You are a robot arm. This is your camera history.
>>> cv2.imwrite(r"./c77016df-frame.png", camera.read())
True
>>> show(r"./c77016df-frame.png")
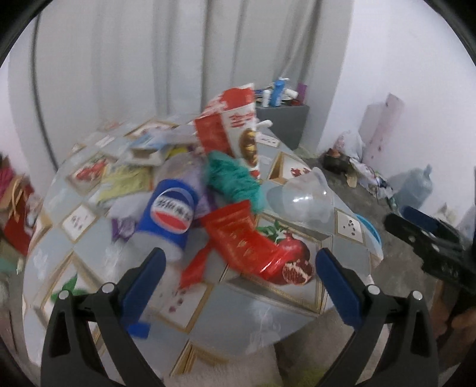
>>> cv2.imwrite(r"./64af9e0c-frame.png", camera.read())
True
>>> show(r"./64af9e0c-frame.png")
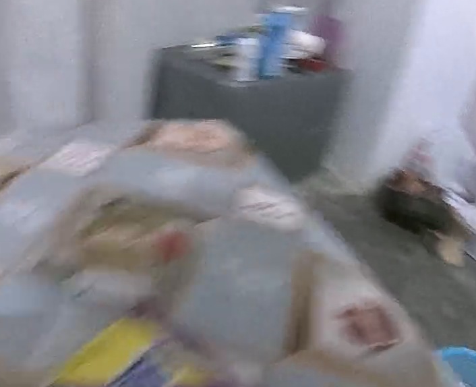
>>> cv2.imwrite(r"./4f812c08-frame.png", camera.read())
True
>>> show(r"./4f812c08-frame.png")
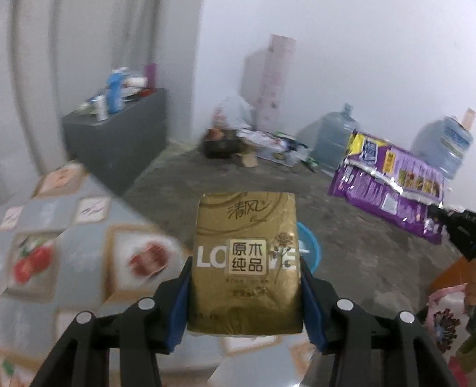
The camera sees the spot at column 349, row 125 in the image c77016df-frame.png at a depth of 1353mm.
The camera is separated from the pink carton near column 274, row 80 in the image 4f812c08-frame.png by 1318mm.
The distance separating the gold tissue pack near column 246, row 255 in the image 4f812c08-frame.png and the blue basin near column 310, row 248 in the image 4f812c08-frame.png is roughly 565mm.
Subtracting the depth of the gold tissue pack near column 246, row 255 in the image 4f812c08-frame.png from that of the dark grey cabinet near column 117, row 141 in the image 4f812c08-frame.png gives 769mm.
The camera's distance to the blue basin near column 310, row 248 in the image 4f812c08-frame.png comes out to 606mm.
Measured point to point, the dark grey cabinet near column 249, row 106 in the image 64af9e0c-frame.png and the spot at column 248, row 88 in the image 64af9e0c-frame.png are 51mm apart.
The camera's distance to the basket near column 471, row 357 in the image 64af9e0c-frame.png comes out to 663mm.
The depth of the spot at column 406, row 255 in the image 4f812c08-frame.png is 952mm.
